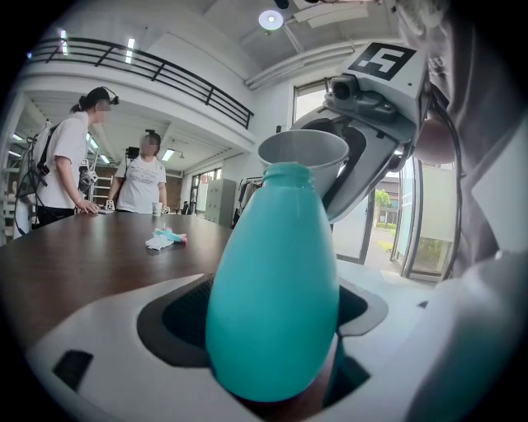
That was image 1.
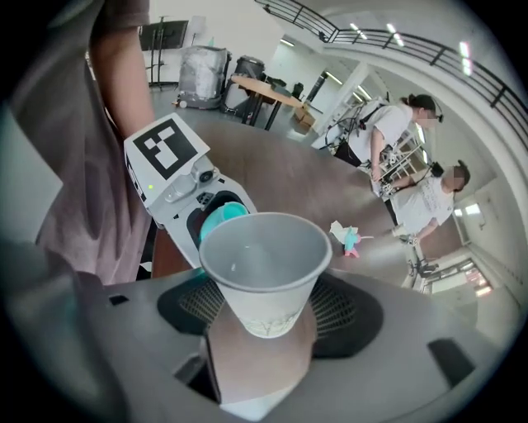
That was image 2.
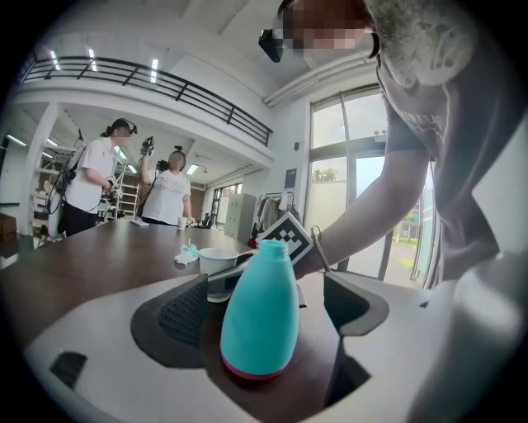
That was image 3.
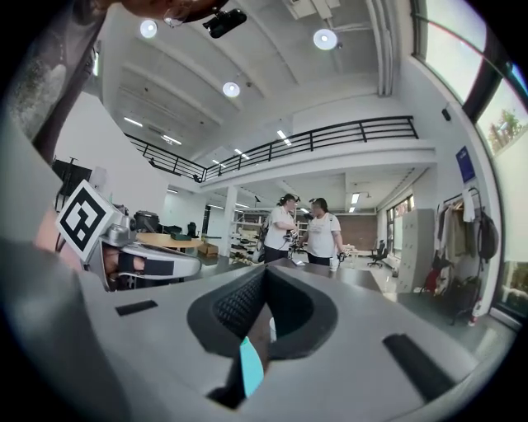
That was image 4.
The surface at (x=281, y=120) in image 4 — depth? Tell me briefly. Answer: The depth is 3644 millimeters.
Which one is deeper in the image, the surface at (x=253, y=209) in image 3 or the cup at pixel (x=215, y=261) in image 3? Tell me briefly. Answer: The surface at (x=253, y=209) in image 3, it's more distant.
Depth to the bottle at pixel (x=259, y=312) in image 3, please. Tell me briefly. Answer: It's roughly 80 millimeters from the lens.
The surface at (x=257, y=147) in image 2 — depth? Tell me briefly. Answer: It's 416 millimeters away.
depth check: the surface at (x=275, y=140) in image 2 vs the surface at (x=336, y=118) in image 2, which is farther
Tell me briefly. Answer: The surface at (x=336, y=118) in image 2 is more distant.
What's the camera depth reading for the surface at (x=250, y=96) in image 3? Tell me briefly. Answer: It's about 2881 millimeters away.
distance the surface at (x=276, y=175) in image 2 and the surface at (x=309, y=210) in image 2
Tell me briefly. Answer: roughly 146 millimeters
